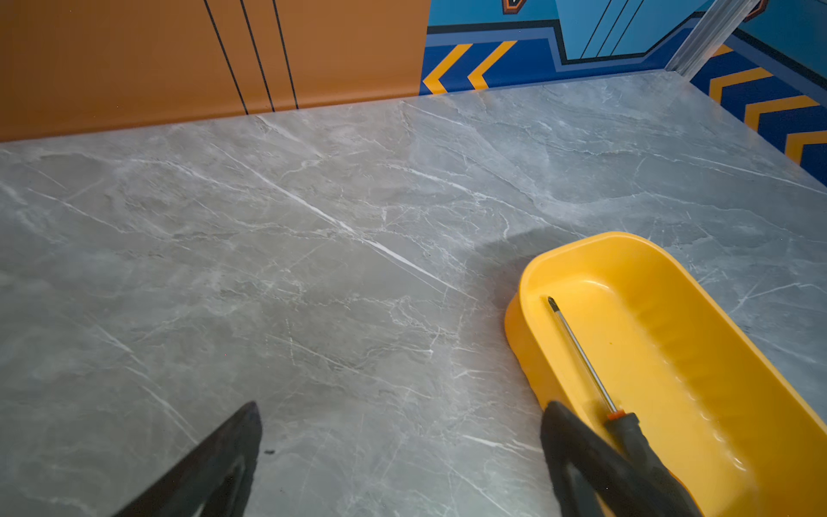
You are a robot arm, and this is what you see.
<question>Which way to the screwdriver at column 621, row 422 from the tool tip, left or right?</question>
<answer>Hmm, right.</answer>
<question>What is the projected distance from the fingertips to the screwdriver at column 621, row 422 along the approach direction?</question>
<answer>3.6 inches or so.</answer>
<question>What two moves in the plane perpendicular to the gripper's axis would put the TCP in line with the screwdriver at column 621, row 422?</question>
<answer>You'd move 7.1 inches right and 5.4 inches down.</answer>
